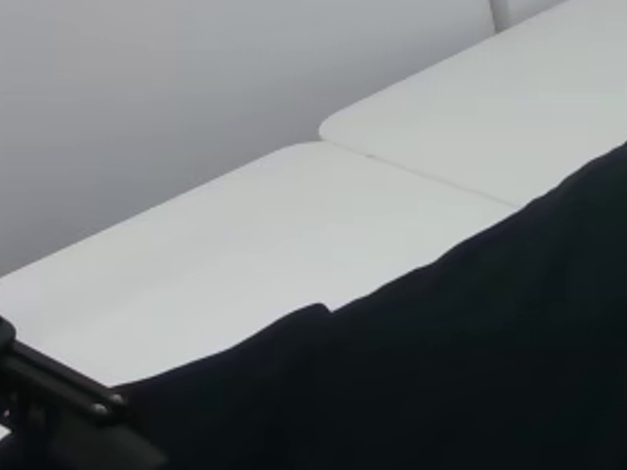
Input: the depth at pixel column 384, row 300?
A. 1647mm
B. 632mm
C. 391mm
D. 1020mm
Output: B. 632mm
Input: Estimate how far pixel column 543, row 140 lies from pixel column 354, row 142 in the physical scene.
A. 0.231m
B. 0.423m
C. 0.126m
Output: C. 0.126m
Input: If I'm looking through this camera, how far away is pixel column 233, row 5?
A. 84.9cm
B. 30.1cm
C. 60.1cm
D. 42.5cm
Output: A. 84.9cm
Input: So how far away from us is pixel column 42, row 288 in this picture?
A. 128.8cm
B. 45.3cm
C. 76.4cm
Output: C. 76.4cm
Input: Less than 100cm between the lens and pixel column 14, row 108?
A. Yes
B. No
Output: A. Yes
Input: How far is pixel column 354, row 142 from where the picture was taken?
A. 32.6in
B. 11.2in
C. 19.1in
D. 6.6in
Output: A. 32.6in
